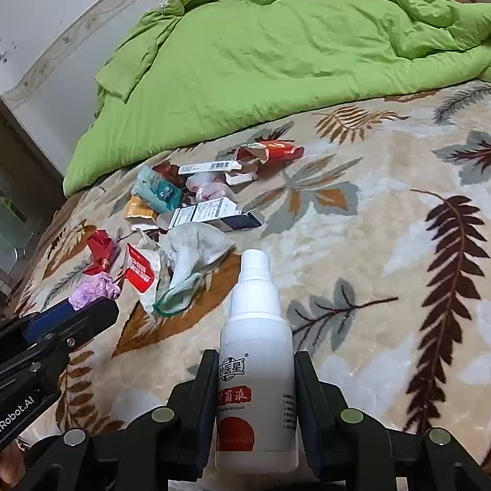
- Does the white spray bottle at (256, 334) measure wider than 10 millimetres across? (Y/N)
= Y.
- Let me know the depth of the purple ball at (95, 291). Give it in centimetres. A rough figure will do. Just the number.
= 18
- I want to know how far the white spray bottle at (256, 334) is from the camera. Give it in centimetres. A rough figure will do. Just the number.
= 12
